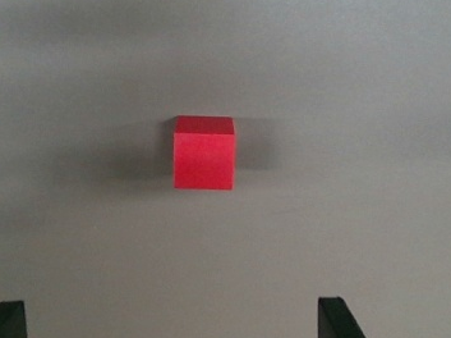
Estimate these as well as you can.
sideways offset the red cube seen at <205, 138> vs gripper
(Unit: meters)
right 0.011
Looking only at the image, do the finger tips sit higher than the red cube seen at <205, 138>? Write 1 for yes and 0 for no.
0
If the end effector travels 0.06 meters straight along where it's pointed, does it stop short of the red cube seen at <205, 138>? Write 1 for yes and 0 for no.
1
